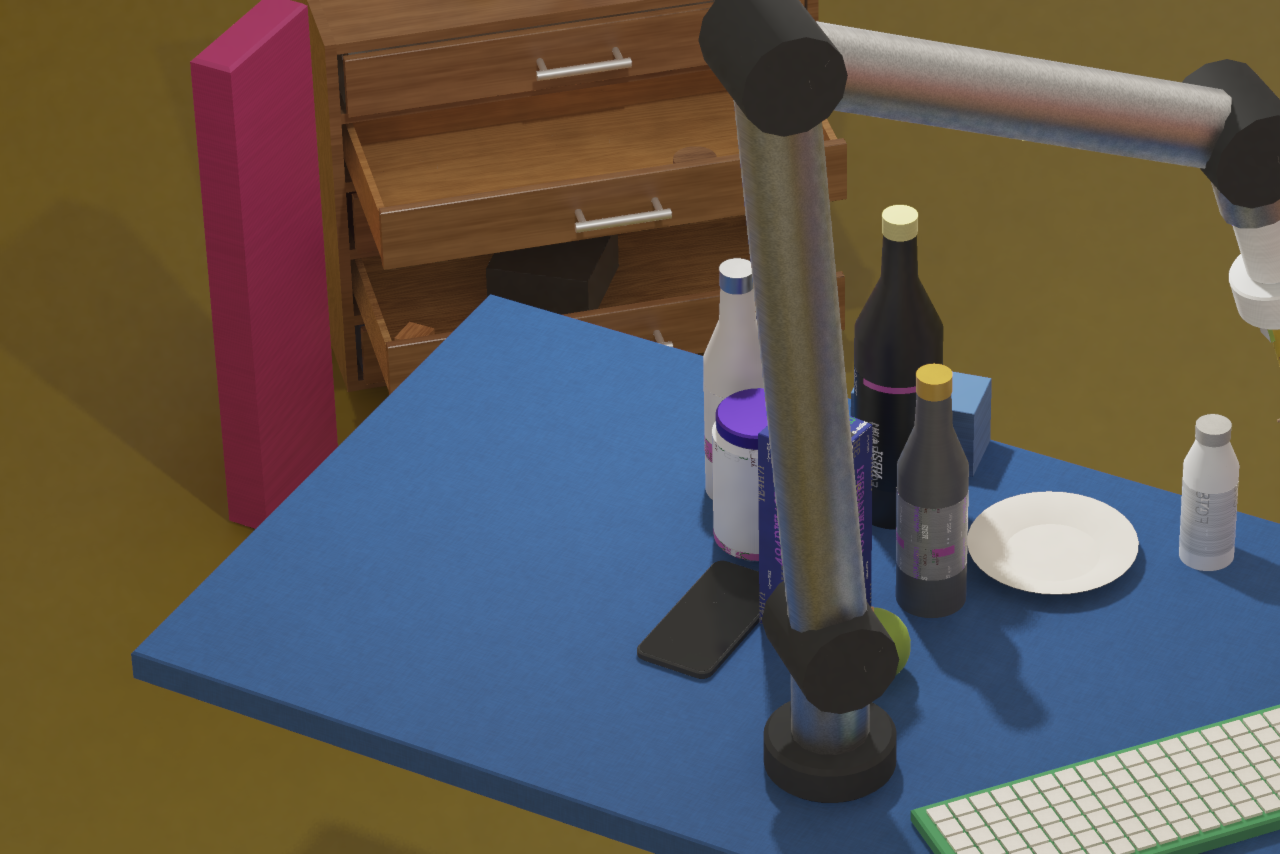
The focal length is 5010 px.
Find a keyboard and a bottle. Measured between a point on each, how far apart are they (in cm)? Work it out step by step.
Keyboard: pixel (1127, 799), depth ≈ 401.5 cm
Bottle: pixel (932, 504), depth ≈ 417.1 cm
Gap across the image ≈ 27.6 cm
Depth gap = 417.1 - 401.5 = 15.6 cm
Distance = √(gap across the image² + depth gap²) = √(27.6² + 15.6²) = 31.7 cm
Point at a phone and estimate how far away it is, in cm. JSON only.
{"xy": [706, 622], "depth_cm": 422.9}
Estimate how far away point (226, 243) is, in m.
5.312
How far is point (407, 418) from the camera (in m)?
4.495
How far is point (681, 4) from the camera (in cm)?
555.7
